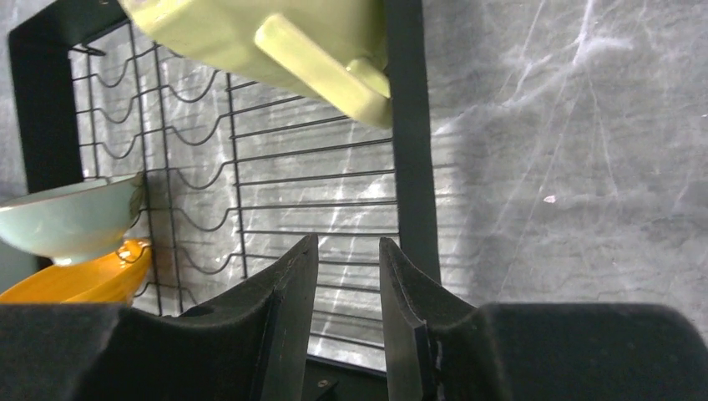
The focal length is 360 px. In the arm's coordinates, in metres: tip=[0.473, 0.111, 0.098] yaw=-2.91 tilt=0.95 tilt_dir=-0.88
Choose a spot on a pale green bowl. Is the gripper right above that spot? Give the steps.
Pale green bowl: at (65, 223)
Going straight down, the gripper lands at: (425, 222)
Error right in the picture ≈ -0.258 m
Error up in the picture ≈ -0.007 m
Picture right, in the arm's axes = (cos(yaw), sin(yaw)) = (cos(-2.91), sin(-2.91)) = (-0.973, -0.230)
Picture up, in the arm's axes = (-sin(yaw), cos(yaw)) = (0.230, -0.973)
Move = error right · picture right + error up · picture up = -0.258 · (-0.973, -0.230) + (-0.007) · (0.230, -0.973) = (0.249, 0.066) m
Goal = tip + move = (0.473, 0.111) + (0.249, 0.066) = (0.722, 0.177) m
Length of the move = √(0.249² + 0.066²) = 0.258 m
Lined up (within 0.02 m)? 0.258 ≥ 0.02, so no
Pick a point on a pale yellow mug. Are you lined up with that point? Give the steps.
Pale yellow mug: at (303, 45)
Going straight down, the gripper lands at: (425, 222)
Error right in the picture ≈ -0.008 m
Error up in the picture ≈ 0.077 m
Picture right, in the arm's axes = (cos(yaw), sin(yaw)) = (cos(-2.91), sin(-2.91)) = (-0.973, -0.230)
Picture up, in the arm's axes = (-sin(yaw), cos(yaw)) = (0.230, -0.973)
Move = error right · picture right + error up · picture up = -0.008 · (-0.973, -0.230) + 0.077 · (0.230, -0.973) = (0.025, -0.073) m
Goal = tip + move = (0.473, 0.111) + (0.025, -0.073) = (0.498, 0.038) m
Length of the move = √(0.025² + (-0.073)²) = 0.077 m
Lined up (within 0.02 m)? 0.077 ≥ 0.02, so no
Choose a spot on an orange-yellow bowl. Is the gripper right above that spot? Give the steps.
Orange-yellow bowl: at (48, 286)
Going straight down, the gripper lands at: (425, 222)
Error right in the picture ≈ -0.321 m
Error up in the picture ≈ -0.067 m
Picture right, in the arm's axes = (cos(yaw), sin(yaw)) = (cos(-2.91), sin(-2.91)) = (-0.973, -0.230)
Picture up, in the arm's axes = (-sin(yaw), cos(yaw)) = (0.230, -0.973)
Move = error right · picture right + error up · picture up = -0.321 · (-0.973, -0.230) + (-0.067) · (0.230, -0.973) = (0.297, 0.139) m
Goal = tip + move = (0.473, 0.111) + (0.297, 0.139) = (0.770, 0.250) m
Length of the move = √(0.297² + 0.139²) = 0.328 m
Lined up (within 0.02 m)? 0.328 ≥ 0.02, so no
